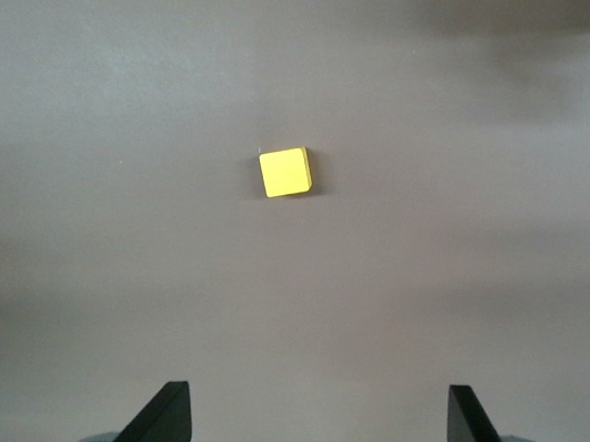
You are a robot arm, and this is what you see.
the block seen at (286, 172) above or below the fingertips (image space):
Above
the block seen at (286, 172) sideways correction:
Left: 6 centimeters
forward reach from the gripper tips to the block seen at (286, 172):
34 centimeters
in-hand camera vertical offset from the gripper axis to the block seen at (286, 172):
Up: 9 centimeters
